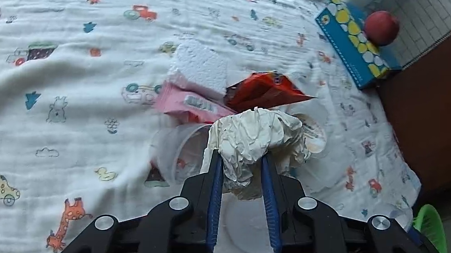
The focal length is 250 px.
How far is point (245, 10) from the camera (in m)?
0.430
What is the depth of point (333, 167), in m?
0.334
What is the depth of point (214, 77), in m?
0.270
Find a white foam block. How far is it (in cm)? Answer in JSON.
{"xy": [196, 69], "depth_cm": 25.7}
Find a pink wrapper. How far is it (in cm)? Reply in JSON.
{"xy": [185, 105], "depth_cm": 22.5}
